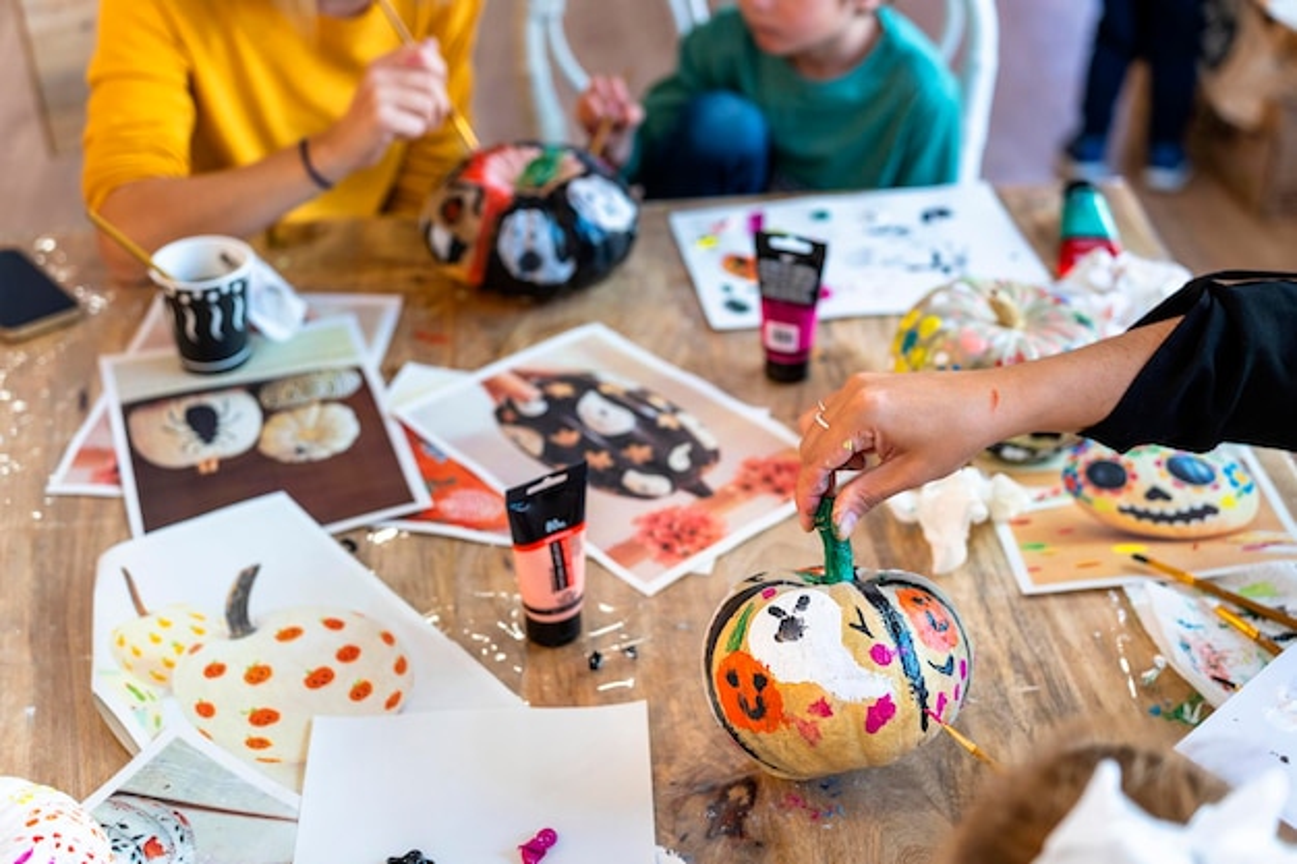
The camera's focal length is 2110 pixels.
the decorative pumpkin with spots located at (833, 664)_width	0.5 feet
the squeezed paint tube located at (550, 552) span	0.4 feet
the decorative pumpkin with spots located at (833, 664) z distance from camera	4.0 feet
